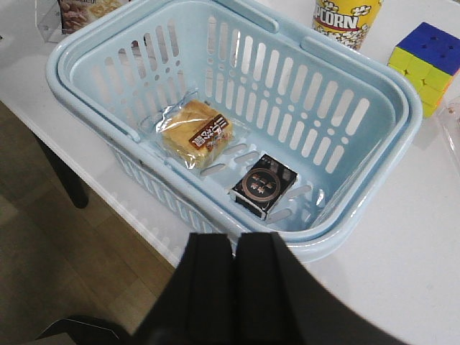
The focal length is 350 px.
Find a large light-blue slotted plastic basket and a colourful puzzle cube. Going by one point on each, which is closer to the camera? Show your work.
Large light-blue slotted plastic basket: at (374, 155), depth ≈ 28.8 cm
Colourful puzzle cube: at (425, 65), depth ≈ 50.3 cm
Depths: 28.8 < 50.3
Answer: large light-blue slotted plastic basket
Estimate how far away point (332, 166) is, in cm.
45.2
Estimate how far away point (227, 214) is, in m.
0.256
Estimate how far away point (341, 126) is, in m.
0.405
